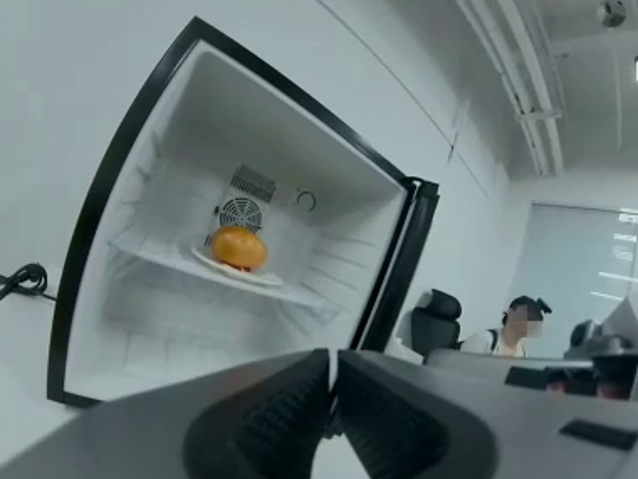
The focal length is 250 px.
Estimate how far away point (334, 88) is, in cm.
107.1
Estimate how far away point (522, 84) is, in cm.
150.8
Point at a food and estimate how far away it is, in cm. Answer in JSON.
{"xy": [239, 247], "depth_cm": 36.2}
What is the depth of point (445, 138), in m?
1.635
